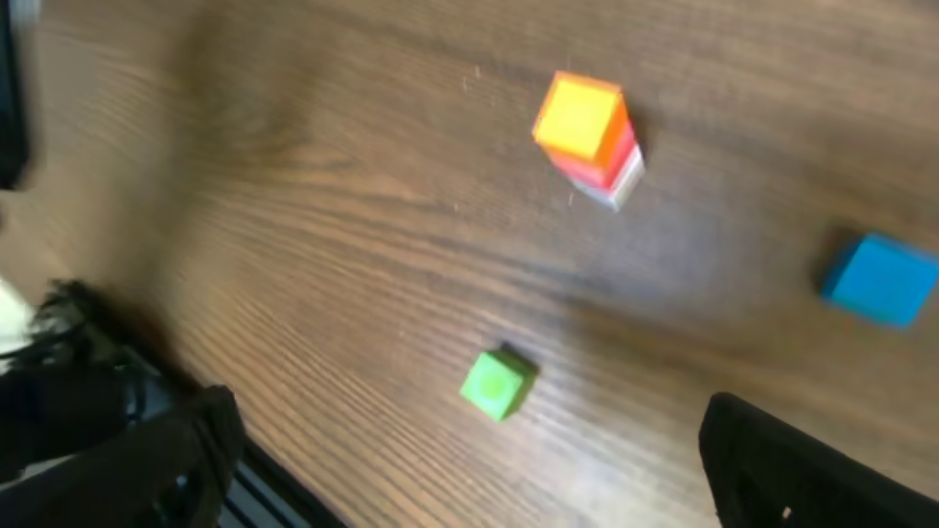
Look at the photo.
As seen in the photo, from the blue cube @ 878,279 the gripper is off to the left.
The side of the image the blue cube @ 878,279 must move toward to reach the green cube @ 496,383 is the left.
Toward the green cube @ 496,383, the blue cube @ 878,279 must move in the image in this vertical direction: down.
